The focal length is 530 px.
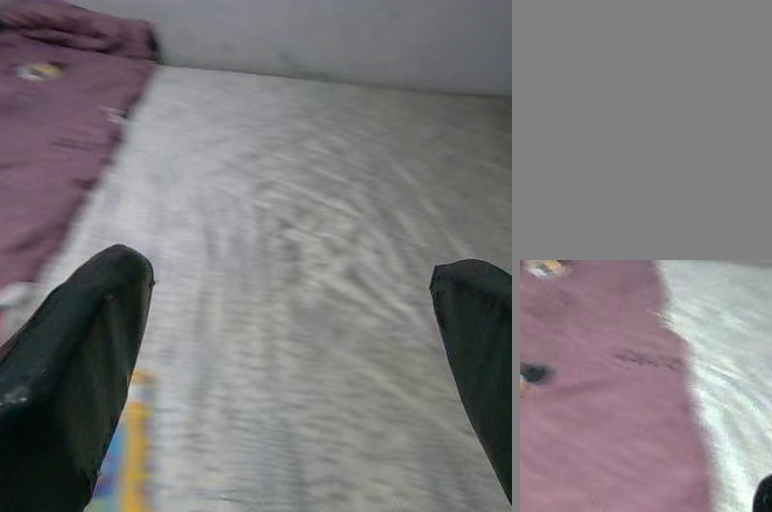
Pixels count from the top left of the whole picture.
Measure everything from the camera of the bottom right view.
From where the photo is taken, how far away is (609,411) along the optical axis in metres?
0.630

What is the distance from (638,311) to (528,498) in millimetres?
507

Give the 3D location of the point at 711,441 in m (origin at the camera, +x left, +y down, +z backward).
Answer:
(-0.076, 0.067, -0.641)

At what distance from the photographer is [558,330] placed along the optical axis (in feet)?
2.662

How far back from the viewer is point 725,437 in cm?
65.7

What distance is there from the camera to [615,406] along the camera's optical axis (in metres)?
0.645

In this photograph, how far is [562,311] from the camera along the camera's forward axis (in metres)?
0.876

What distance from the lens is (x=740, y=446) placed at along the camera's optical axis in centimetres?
64.4

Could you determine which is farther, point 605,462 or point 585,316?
point 585,316

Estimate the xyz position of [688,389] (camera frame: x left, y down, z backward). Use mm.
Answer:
(-54, 6, -727)

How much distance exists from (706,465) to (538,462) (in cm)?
17.7

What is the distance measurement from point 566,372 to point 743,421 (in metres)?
0.239

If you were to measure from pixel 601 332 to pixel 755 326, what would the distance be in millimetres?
330

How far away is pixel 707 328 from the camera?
0.977m

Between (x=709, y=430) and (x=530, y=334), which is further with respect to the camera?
(x=530, y=334)

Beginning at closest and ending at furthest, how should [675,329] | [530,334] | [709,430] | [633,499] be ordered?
[633,499] < [709,430] < [530,334] < [675,329]

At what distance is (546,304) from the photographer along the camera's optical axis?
88.4 cm
